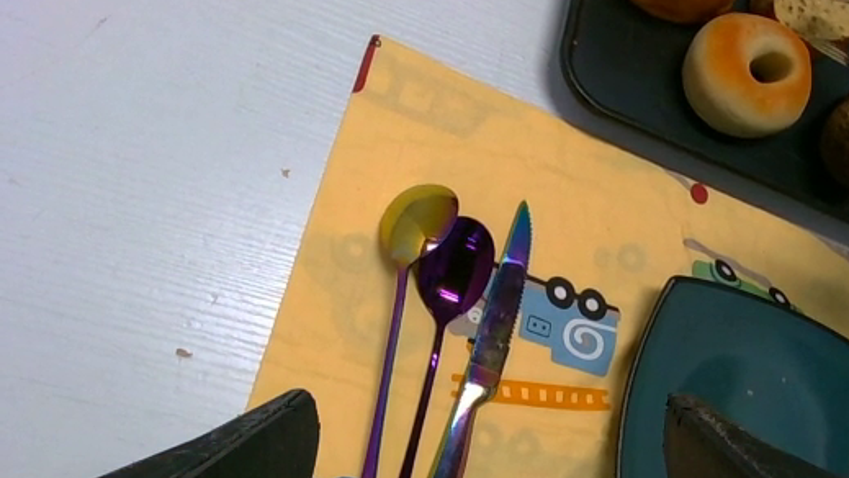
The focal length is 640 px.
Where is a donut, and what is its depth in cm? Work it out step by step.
Position in the image: (746, 66)
Endpoints: (746, 13), (746, 136)
Span in the image = 136 − 13 = 123 px
Actual span ≈ 7.9 cm
Depth = focal length × actual span / span in the image = 640 × 7.9 / 123 = 41.1 cm
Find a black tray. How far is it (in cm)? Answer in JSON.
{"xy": [619, 54], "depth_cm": 42.1}
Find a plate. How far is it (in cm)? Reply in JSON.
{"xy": [728, 344], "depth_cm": 39.4}
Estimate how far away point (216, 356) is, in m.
0.304
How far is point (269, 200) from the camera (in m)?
0.325
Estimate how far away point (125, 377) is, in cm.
28.9
